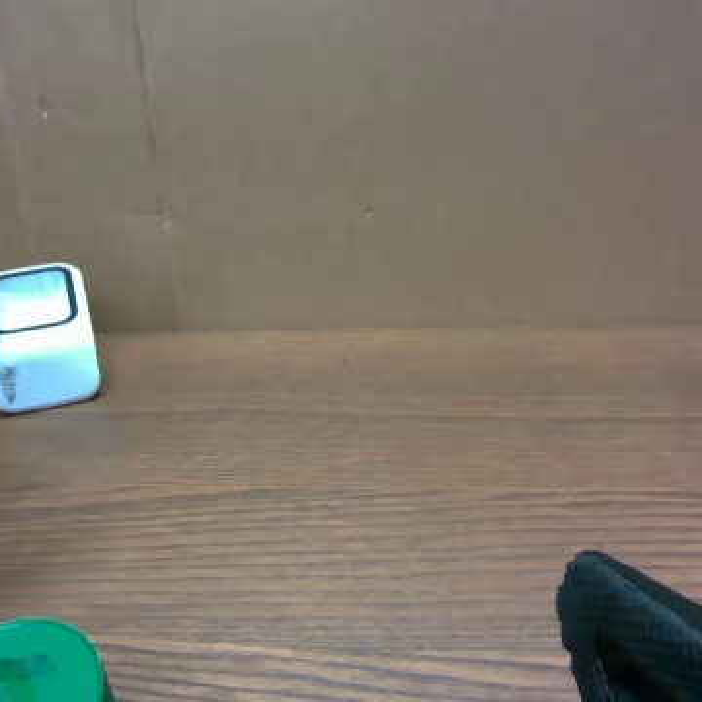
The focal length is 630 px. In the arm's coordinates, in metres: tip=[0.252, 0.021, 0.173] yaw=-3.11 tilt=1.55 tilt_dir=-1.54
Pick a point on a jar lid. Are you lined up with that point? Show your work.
Jar lid: at (10, 667)
Spot straight below the gripper: below the picture
Offset right in the picture ≈ -0.089 m
Offset up in the picture ≈ 0.069 m
Picture right, in the arm's axes = (cos(yaw), sin(yaw)) = (cos(-3.11), sin(-3.11)) = (-1.000, -0.032)
Picture up, in the arm's axes = (-sin(yaw), cos(yaw)) = (0.032, -1.000)
Move = offset right × picture right + offset up × picture up = -0.089 × (-1.000, -0.032) + 0.069 × (0.032, -1.000) = (0.091, -0.066) m
New position = tip + move = (0.252, 0.021) + (0.091, -0.066) = (0.343, -0.045) m
Length of the move = √(0.091² + (-0.066)²) = 0.112 m
Lined up (within 0.02 m)? 0.112 ≥ 0.02, so no
